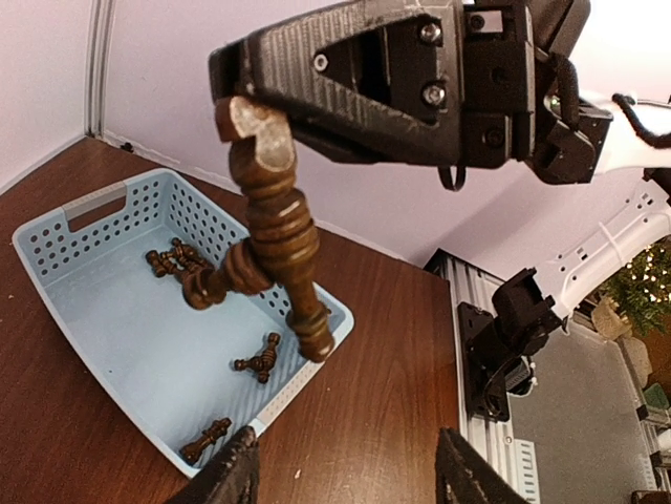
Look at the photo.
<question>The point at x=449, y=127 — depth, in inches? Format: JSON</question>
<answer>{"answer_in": 4.3}</answer>
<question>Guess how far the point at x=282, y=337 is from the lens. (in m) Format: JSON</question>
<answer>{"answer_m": 0.380}</answer>
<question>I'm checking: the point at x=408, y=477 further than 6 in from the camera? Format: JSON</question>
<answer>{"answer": true}</answer>
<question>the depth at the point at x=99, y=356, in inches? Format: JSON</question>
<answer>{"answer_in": 10.9}</answer>
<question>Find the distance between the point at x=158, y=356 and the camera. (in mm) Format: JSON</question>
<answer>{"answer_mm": 307}</answer>
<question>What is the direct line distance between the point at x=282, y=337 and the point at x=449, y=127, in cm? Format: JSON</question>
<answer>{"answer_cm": 31.6}</answer>
